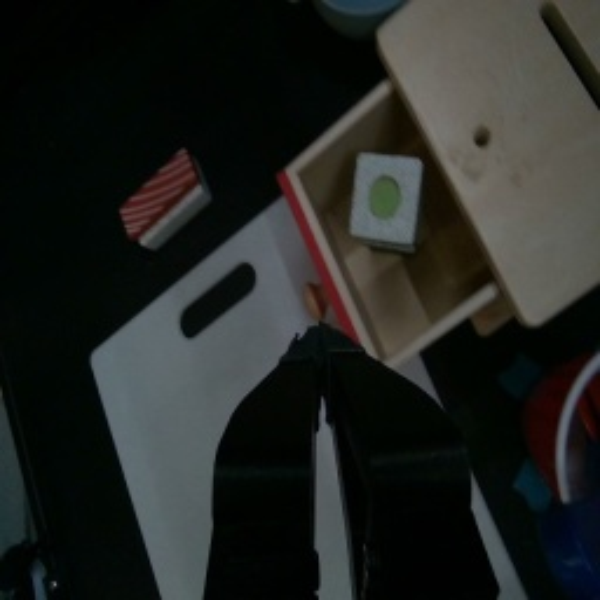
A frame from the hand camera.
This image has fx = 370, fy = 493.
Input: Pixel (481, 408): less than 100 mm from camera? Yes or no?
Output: no
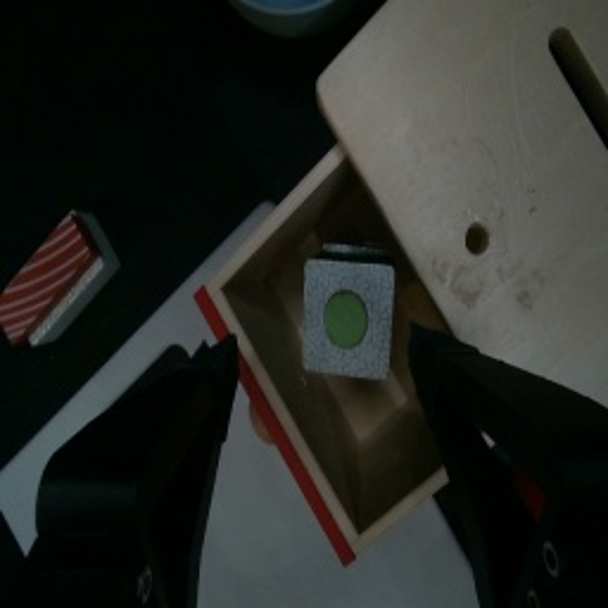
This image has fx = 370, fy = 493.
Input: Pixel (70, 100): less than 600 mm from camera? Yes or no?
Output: yes
